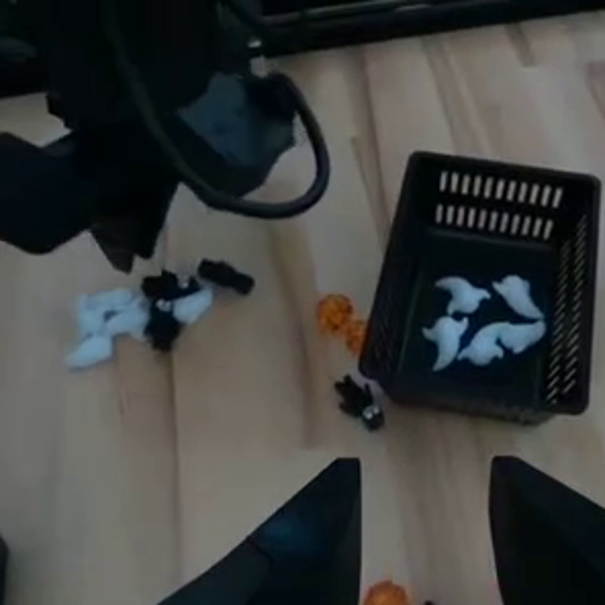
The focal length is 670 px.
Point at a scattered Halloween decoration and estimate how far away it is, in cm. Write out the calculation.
Location: (360, 405)
Opposite edges: (345, 377), (372, 430)
Size in pixels = sqrt((372 - 345)^2 + (430 - 377)^2) = 59 px
True size ≈ 3.5 cm
Depth = focal length * true size / size in pixels = 670 * 3.5 / 59 = 39.7 cm
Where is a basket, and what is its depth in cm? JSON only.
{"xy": [495, 221], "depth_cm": 42.5}
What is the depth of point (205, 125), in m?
0.28
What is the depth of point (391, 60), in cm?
52.4
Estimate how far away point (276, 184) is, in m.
0.46
